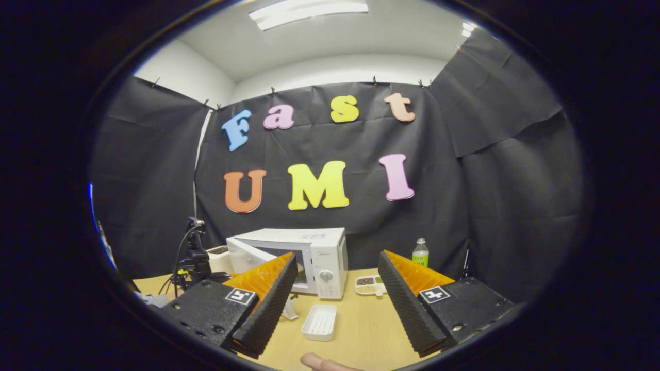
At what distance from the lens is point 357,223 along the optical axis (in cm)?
88.4

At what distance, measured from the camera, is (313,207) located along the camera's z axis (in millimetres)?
945

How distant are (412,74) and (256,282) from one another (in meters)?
2.398

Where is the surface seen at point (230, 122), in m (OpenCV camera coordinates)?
(-0.782, -0.577, 1.008)

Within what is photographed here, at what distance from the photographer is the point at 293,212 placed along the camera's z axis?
3.130 feet

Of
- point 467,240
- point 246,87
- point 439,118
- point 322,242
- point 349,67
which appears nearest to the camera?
point 322,242

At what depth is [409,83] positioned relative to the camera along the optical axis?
101.0 centimetres

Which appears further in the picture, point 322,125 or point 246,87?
point 246,87

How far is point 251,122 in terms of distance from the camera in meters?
1.020

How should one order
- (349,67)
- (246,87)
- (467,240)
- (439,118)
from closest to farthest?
(467,240), (439,118), (349,67), (246,87)

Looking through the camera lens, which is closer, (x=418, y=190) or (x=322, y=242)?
(x=322, y=242)

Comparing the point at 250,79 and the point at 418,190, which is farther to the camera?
the point at 250,79

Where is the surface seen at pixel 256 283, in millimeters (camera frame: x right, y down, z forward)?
(-52, 75, 87)

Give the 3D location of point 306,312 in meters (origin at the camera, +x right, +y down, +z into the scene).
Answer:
(-0.078, 0.433, 0.366)

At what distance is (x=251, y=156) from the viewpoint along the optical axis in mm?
993

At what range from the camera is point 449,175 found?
0.808m

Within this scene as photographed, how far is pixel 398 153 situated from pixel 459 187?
0.446 metres

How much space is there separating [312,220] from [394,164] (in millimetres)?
603

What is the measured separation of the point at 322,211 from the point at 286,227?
0.817ft

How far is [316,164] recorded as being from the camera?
3.237ft

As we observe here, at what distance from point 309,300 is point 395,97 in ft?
4.668

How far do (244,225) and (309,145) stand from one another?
0.715 m

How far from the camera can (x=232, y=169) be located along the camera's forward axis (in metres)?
0.964
